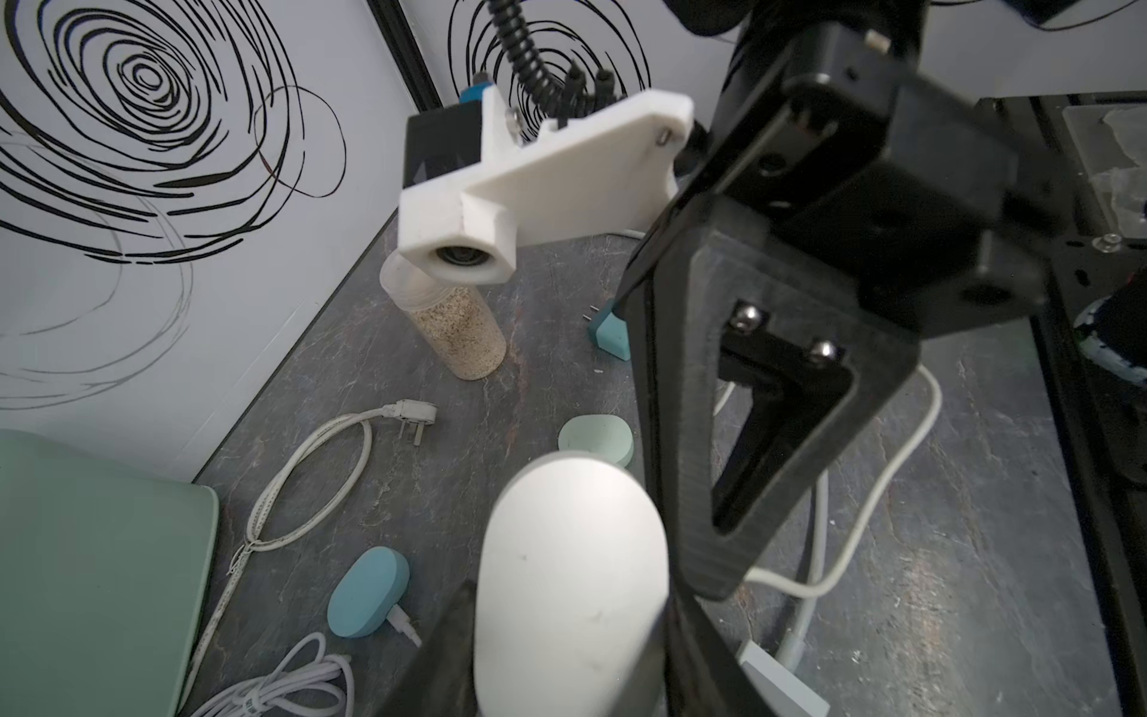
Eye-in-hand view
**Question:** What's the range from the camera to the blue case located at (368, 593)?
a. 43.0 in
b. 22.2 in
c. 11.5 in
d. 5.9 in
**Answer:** c

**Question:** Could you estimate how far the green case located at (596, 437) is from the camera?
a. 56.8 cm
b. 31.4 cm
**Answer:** b

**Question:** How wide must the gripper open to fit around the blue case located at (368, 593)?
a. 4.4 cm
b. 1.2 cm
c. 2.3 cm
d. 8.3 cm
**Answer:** a

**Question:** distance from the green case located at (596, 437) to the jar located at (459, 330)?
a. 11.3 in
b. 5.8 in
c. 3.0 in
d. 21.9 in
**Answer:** b

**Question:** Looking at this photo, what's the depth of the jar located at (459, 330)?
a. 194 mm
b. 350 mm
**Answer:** b

